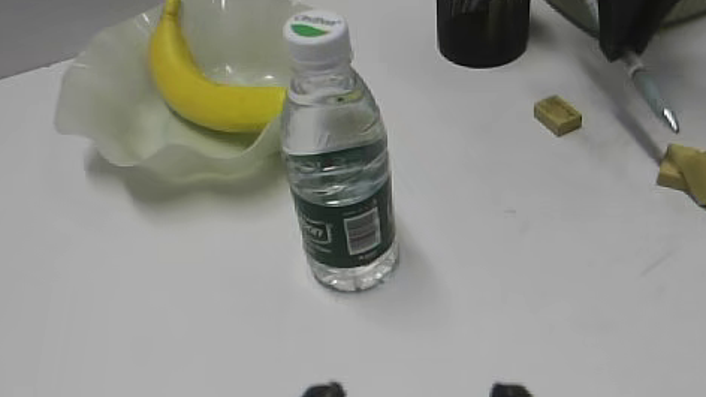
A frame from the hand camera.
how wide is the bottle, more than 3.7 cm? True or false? true
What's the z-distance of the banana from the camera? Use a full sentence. From the look of it, the banana is 53.6 cm from the camera.
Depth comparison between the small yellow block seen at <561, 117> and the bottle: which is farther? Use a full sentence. As for the small yellow block seen at <561, 117> and the bottle, the farther away is the small yellow block.
